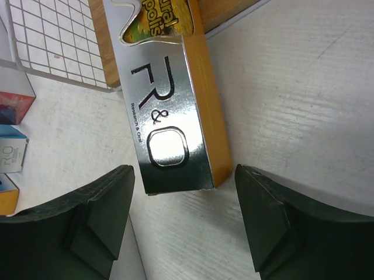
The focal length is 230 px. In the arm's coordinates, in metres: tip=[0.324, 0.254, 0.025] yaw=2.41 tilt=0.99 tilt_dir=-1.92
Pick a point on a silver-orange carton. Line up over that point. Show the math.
Silver-orange carton: pixel (170, 111)
Where the gripper would land: (181, 168)
Offset right in the picture ≈ 0.008 m, after correcting for the viewing angle (in raw pixels, the point is left of the landing spot)
Offset up in the picture ≈ 0.033 m
Picture right, in the arm's axes = (cos(yaw), sin(yaw)) = (cos(2.41), sin(2.41)) = (-0.744, 0.668)
Picture up, in the arm's axes = (-sin(yaw), cos(yaw)) = (-0.668, -0.744)
Move = offset right × picture right + offset up × picture up = 0.008 × (-0.744, 0.668) + 0.033 × (-0.668, -0.744) = (-0.028, -0.019) m
New position = tip + move = (0.324, 0.254) + (-0.028, -0.019) = (0.296, 0.235) m
Distance to move = √((-0.028)² + (-0.019)²) = 0.034 m
Lined up before the move (within 0.02 m)? 0.034 ≥ 0.02, so no
